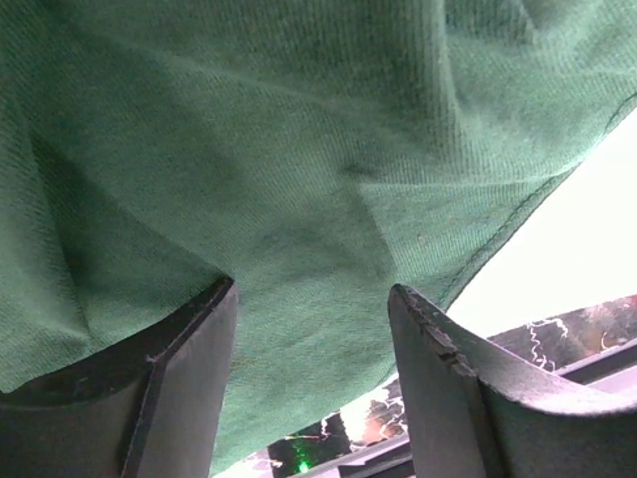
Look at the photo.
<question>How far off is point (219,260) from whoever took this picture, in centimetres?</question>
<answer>13.3</answer>
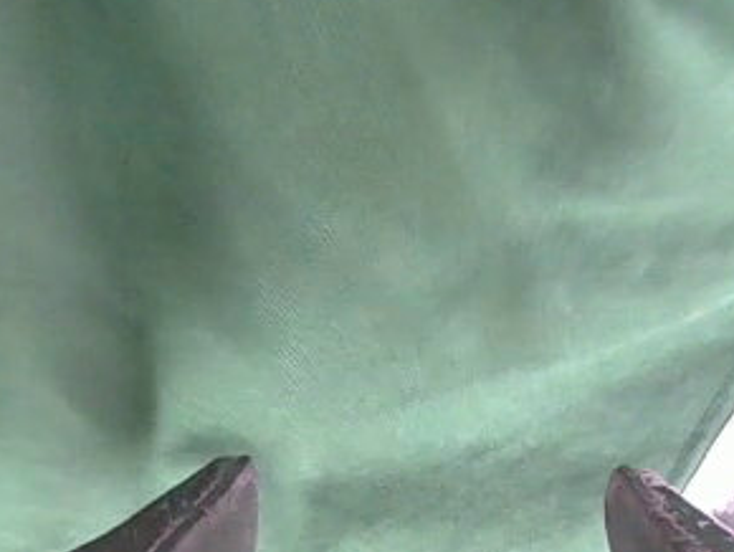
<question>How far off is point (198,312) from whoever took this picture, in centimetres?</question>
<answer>16.3</answer>
